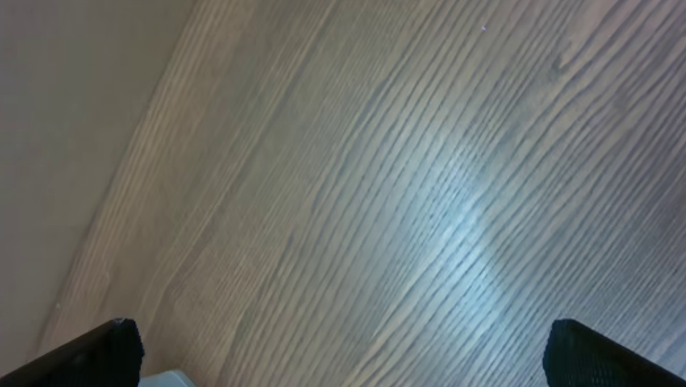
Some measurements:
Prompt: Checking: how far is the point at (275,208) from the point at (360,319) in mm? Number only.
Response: 134

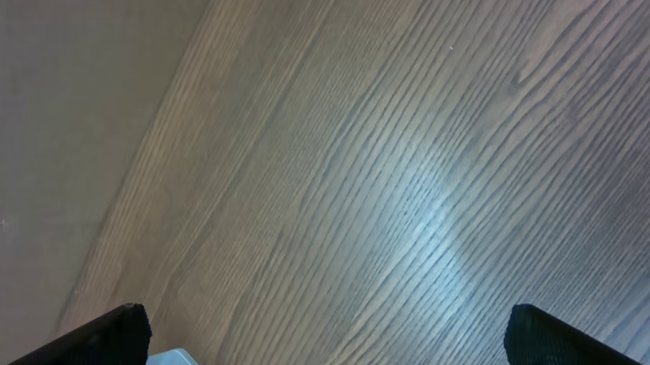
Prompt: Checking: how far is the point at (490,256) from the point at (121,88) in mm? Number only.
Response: 450

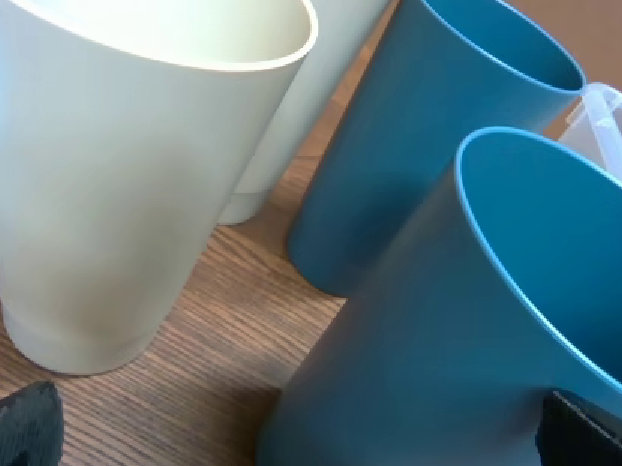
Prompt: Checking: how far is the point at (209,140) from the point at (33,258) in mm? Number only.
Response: 73

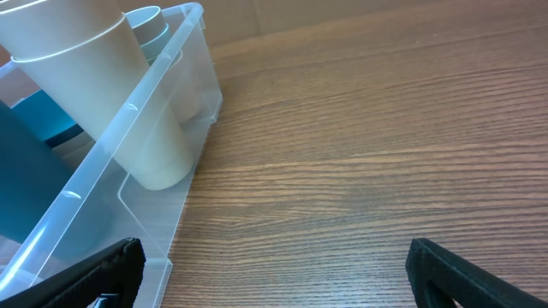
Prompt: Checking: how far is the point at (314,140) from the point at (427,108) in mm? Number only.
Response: 133

